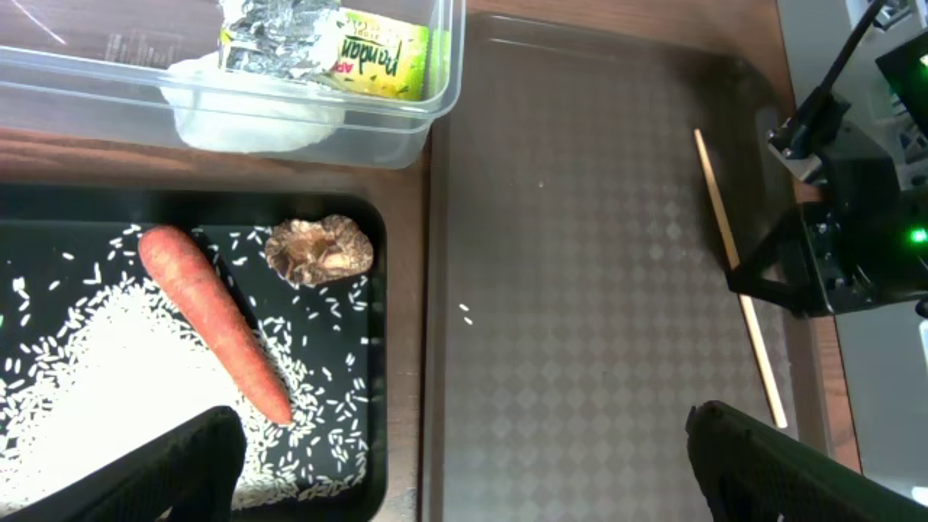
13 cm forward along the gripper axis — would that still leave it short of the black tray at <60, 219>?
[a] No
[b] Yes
b
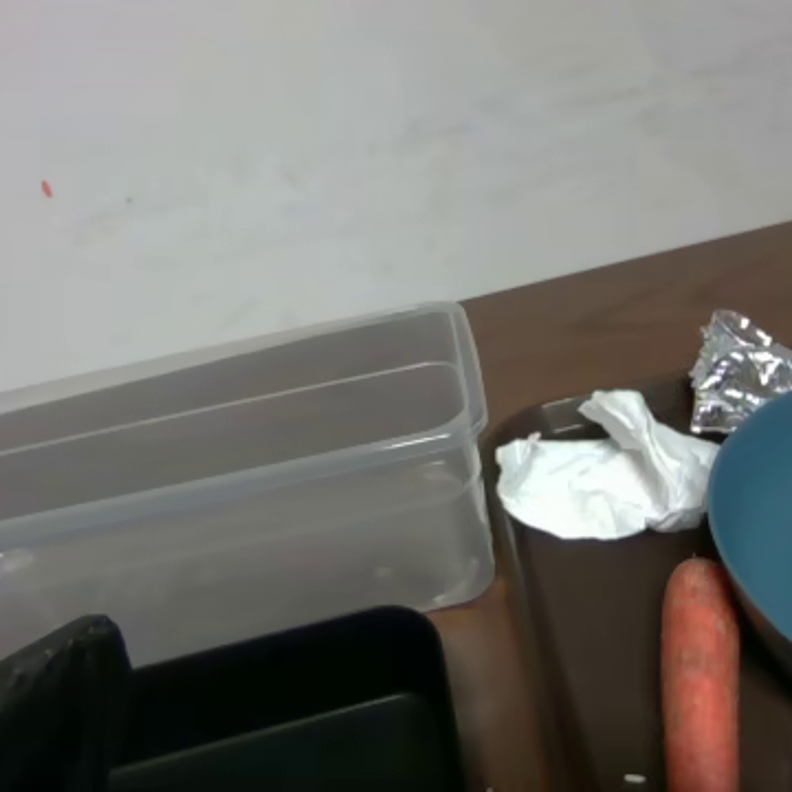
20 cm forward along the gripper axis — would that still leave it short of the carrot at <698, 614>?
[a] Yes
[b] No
b
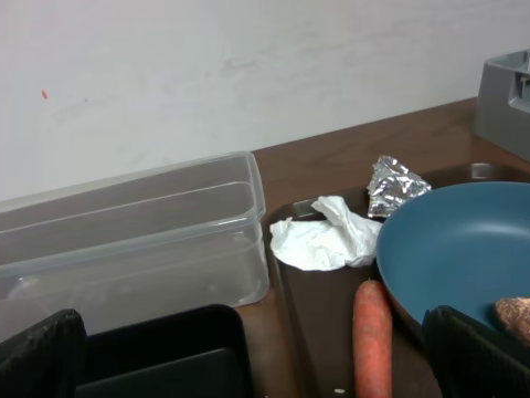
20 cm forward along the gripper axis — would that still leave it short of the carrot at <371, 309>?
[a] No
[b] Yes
a
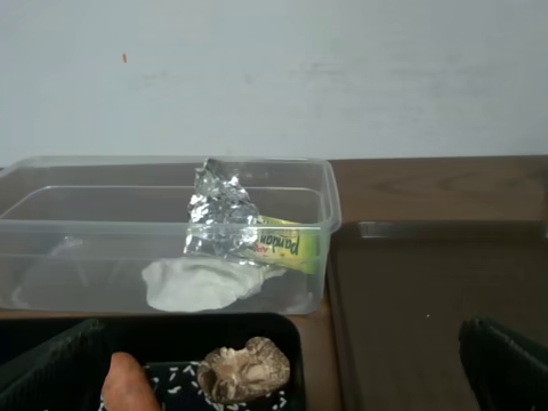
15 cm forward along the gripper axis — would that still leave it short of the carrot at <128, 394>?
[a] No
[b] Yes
a
